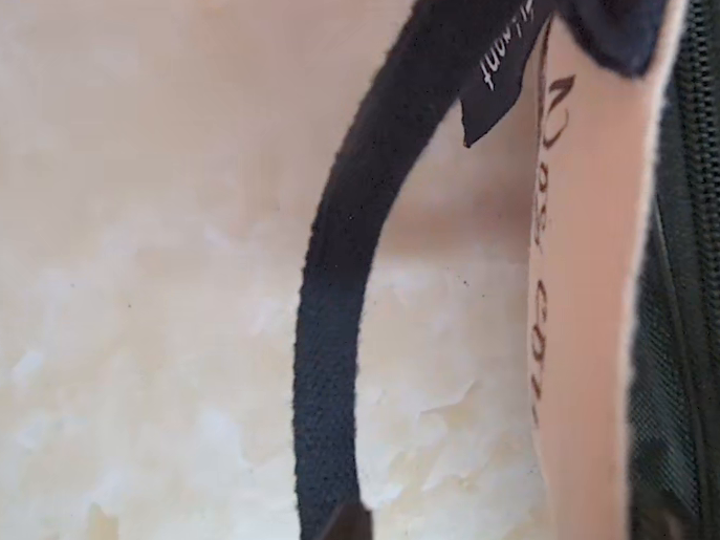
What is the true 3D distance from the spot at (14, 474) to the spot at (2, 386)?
I'd say 1.2in.

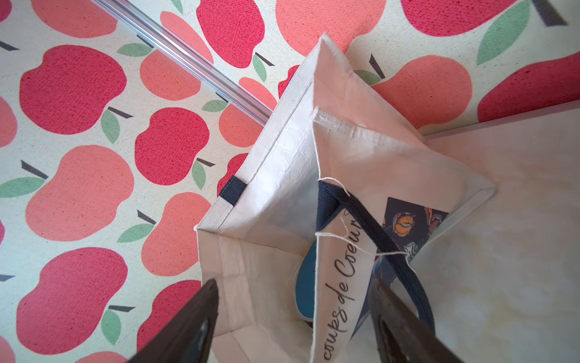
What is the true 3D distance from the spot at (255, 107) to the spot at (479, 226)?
I'd say 20.7in.

